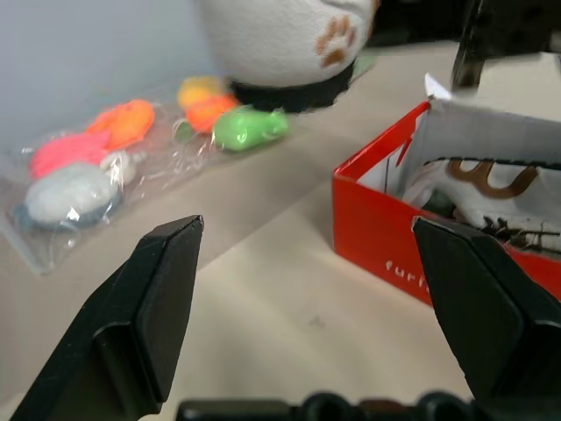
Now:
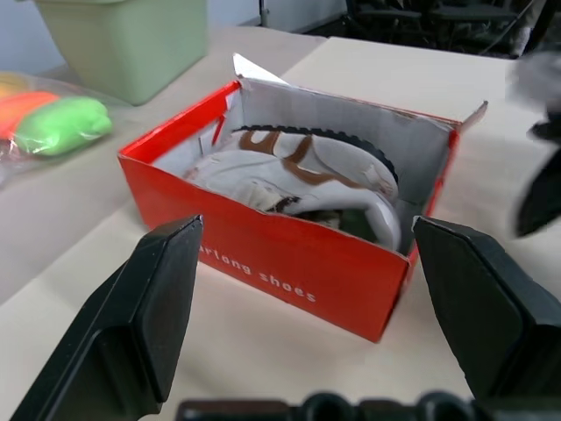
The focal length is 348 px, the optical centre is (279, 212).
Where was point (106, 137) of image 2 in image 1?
[281, 139]
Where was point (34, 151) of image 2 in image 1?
[227, 146]
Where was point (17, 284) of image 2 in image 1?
[207, 259]
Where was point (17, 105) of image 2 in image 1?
[215, 105]
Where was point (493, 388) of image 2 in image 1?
on the gripper
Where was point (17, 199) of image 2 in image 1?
[208, 185]
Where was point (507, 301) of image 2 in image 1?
on the gripper
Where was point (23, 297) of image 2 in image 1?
[211, 272]
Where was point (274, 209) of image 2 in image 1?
hidden
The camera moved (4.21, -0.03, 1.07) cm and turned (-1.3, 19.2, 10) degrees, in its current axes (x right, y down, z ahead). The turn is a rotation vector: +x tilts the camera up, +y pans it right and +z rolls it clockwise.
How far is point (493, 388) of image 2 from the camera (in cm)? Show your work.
In image 1: it moves with the camera, so can't triangulate
Depth by eye: about 6.7 cm
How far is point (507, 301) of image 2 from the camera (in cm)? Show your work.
In image 1: it moves with the camera, so can't triangulate
Depth by eye: about 6.3 cm
